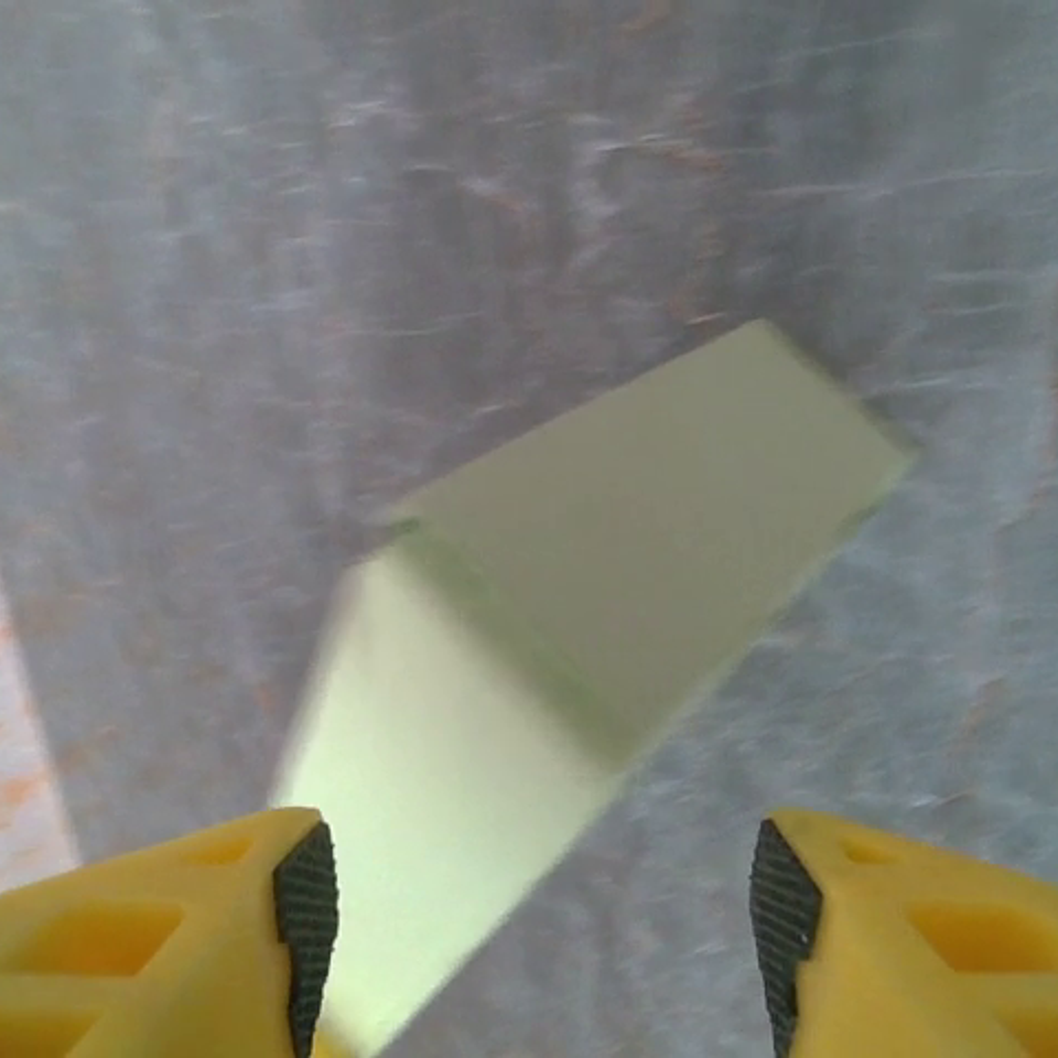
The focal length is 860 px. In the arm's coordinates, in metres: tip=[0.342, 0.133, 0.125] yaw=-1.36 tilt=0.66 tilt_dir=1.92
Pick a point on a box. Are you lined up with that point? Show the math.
Box: pixel (596, 594)
Where the gripper would land if it went straight down: (615, 767)
Gap right in the image: about -0.013 m
Gap up in the image: about 0.012 m
Image right, in the arm's axes = (cos(yaw), sin(yaw)) = (cos(-1.36), sin(-1.36)) = (0.209, -0.978)
Image up, in the arm's axes = (-sin(yaw), cos(yaw)) = (0.978, 0.209)
Move = gap right * image right + gap up * image up = -0.013 * (0.209, -0.978) + 0.012 * (0.978, 0.209) = (0.009, 0.015) m
Goal = tip + move = (0.342, 0.133) + (0.009, 0.015) = (0.351, 0.148) m
Distance to move = sqrt(0.009^2 + 0.015^2) = 0.017 m
Lined up (within 0.02 m)? 0.017 < 0.02, so yes
